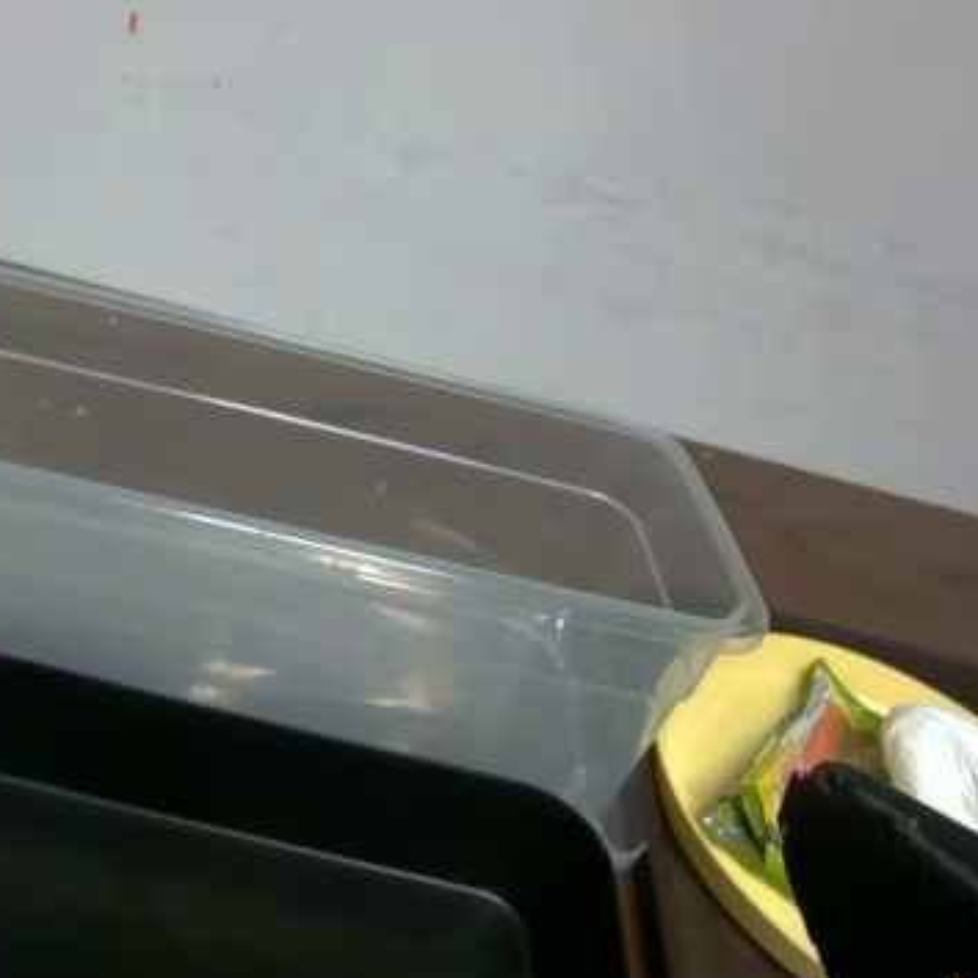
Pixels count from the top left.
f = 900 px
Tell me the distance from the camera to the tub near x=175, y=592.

about 26 cm

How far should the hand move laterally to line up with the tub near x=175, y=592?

left 6 cm

